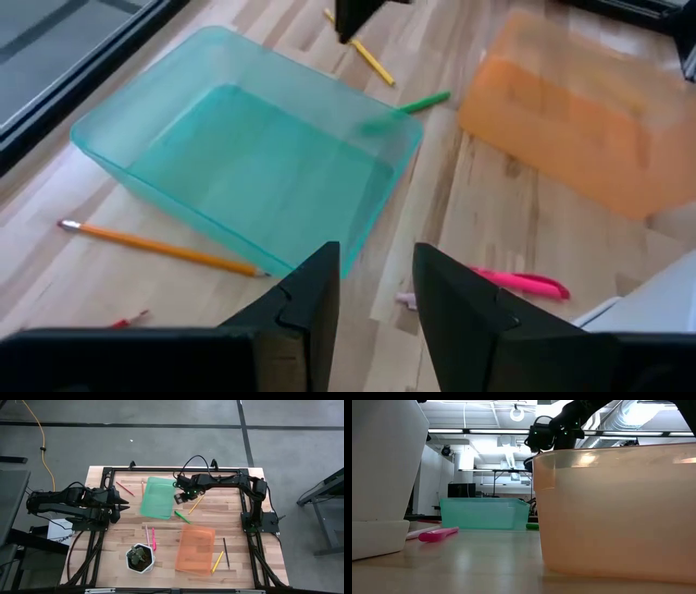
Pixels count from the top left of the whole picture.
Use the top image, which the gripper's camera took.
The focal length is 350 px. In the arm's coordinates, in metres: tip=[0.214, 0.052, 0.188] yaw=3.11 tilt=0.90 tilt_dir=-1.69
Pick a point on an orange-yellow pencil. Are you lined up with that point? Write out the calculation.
Orange-yellow pencil: at (163, 250)
Spot straight below the gripper: (335, 354)
Gap right in the picture: about -0.155 m
Gap up in the picture: about 0.080 m
Picture right, in the arm's axes = (cos(yaw), sin(yaw)) = (cos(3.11), sin(3.11)) = (-1.000, 0.032)
Picture up, in the arm's axes = (-sin(yaw), cos(yaw)) = (-0.032, -1.000)
Move = gap right * picture right + gap up * picture up = -0.155 * (-1.000, 0.032) + 0.080 * (-0.032, -1.000) = (0.152, -0.085) m
Target = tip + move = (0.214, 0.052) + (0.152, -0.085) = (0.366, -0.033) m
Length of the move = sqrt(0.152^2 + (-0.085)^2) = 0.174 m
Lined up (within 0.02 m)? 0.174 >= 0.02, so no
